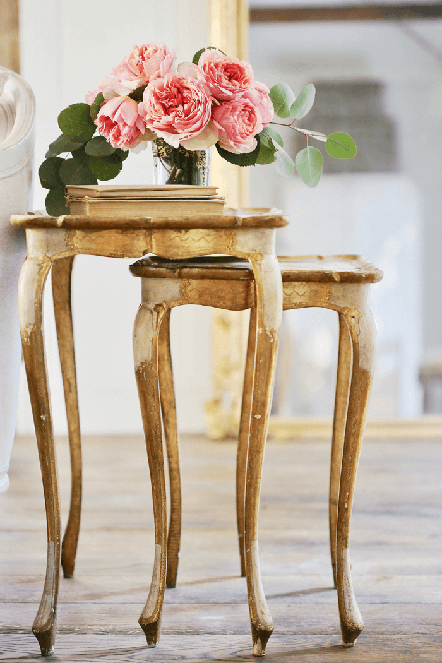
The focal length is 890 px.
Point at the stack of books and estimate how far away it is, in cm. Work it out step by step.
Position in the image: (143, 200)
Opposite edges: (66, 199), (224, 200)
Size in pixels = sqrt((224 - 66)^2 + (200 - 199)^2) = 158 px
Actual size: about 18.7 cm
Distance = focal length * actual size / size in pixels = 890 * 18.7 / 158 = 105.3 cm
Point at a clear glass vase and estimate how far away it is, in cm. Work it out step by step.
Position in the image: (179, 164)
Opposite edges: (154, 158), (209, 172)
Size in pixels = sqrt((209 - 154)^2 + (172 - 158)^2) = 57 px
Actual size: about 7.4 cm
Distance = focal length * actual size / size in pixels = 890 * 7.4 / 57 = 115.5 cm
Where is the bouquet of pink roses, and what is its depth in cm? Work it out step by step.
Position in the image: (182, 119)
Opposite edges: (59, 127), (346, 135)
Size in pixels = sqrt((346 - 59)^2 + (135 - 127)^2) = 287 px
Actual size: about 35.2 cm
Distance = focal length * actual size / size in pixels = 890 * 35.2 / 287 = 109.2 cm
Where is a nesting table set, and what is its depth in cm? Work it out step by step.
Position in the image: (157, 376)
Opposite edges: (170, 216), (256, 654)
Size in pixels = sqrt((256 - 170)^2 + (654 - 216)^2) = 446 px
Actual size: about 54.9 cm
Distance = focal length * actual size / size in pixels = 890 * 54.9 / 446 = 109.6 cm
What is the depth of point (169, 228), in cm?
103.5
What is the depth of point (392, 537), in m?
1.400
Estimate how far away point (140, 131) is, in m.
1.093
